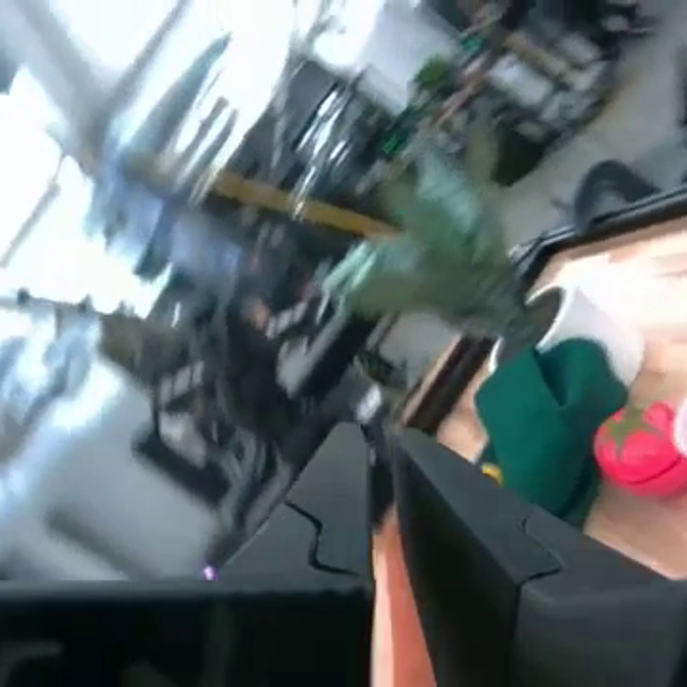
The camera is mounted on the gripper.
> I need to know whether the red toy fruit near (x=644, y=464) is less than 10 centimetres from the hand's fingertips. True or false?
False
